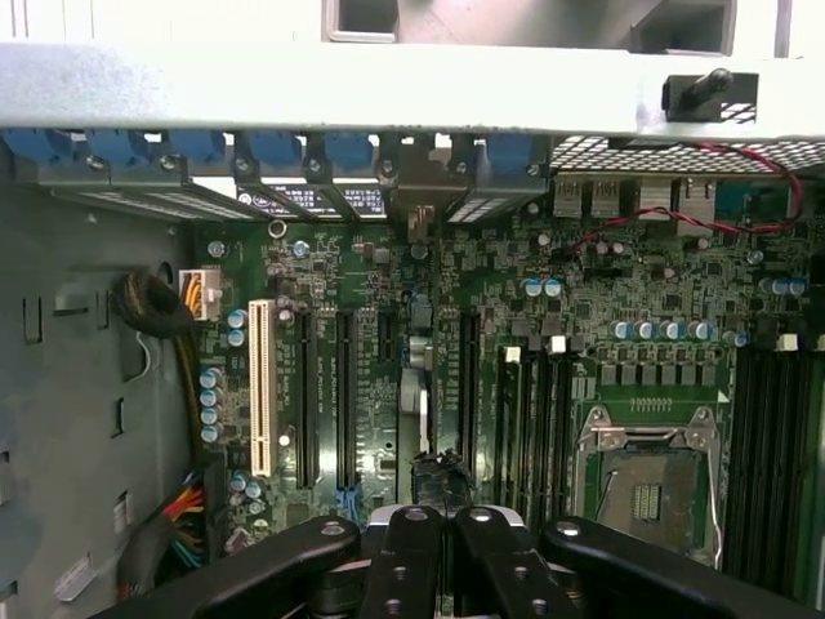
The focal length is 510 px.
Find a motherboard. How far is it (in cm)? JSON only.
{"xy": [520, 351], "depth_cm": 23.8}
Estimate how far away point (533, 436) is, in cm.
26.0
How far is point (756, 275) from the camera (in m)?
0.257
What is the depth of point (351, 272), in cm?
25.3
